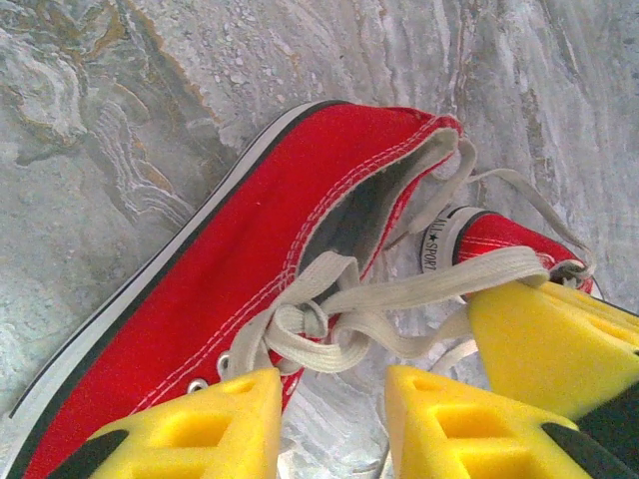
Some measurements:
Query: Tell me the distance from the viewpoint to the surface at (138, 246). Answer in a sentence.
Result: The camera is 153mm from the surface at (138, 246).
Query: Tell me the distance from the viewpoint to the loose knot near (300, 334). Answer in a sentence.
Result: The camera is 116mm from the loose knot near (300, 334).
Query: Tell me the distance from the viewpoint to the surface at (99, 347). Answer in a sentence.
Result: The camera is 127mm from the surface at (99, 347).
